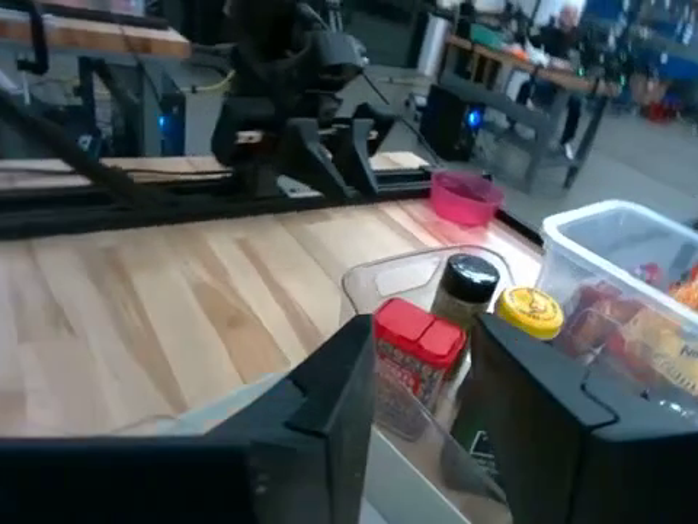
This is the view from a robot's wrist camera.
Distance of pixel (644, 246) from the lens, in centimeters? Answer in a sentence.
The camera sees pixel (644, 246) at a depth of 46.8 cm.
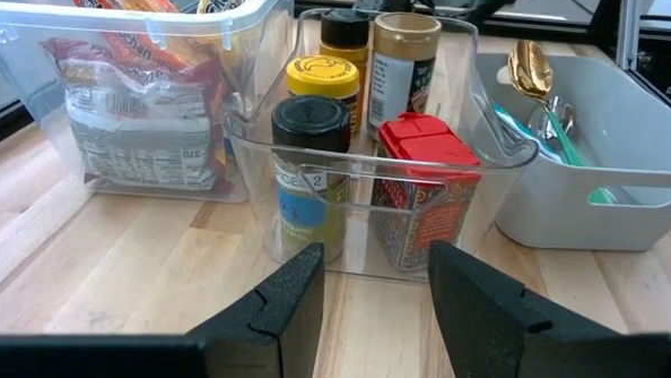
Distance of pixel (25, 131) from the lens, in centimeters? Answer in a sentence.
The camera sees pixel (25, 131) at a depth of 36.9 cm.
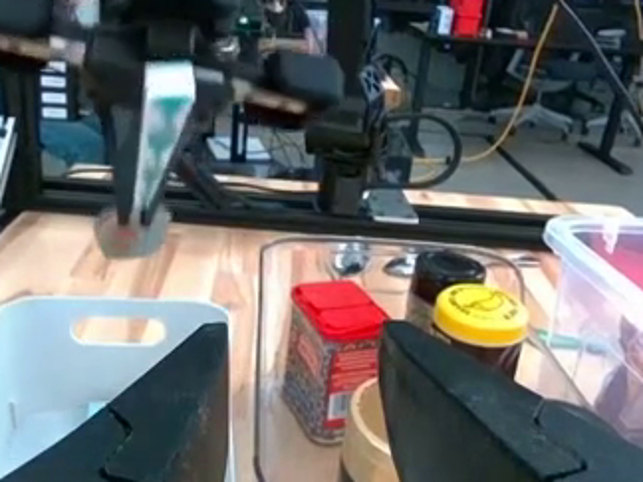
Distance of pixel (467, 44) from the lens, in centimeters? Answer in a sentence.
The camera sees pixel (467, 44) at a depth of 393.5 cm.
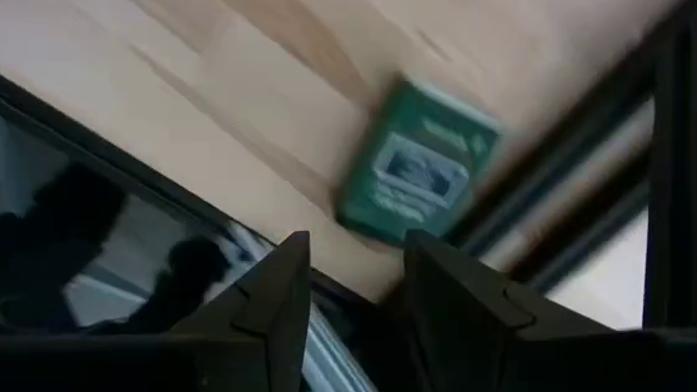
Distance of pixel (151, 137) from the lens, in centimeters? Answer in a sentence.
The camera sees pixel (151, 137) at a depth of 23.4 cm.
